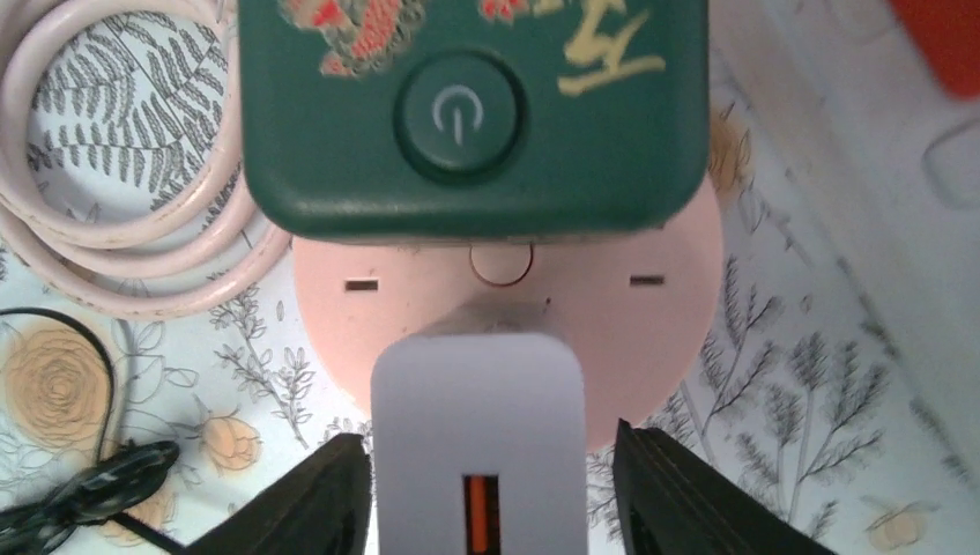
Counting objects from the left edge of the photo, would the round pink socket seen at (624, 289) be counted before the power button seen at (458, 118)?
No.
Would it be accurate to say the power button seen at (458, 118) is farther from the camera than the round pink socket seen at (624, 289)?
No.
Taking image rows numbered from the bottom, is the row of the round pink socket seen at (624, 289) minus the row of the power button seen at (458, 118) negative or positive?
Negative.
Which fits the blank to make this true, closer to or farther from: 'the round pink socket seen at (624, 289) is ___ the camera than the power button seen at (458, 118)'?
Farther from.
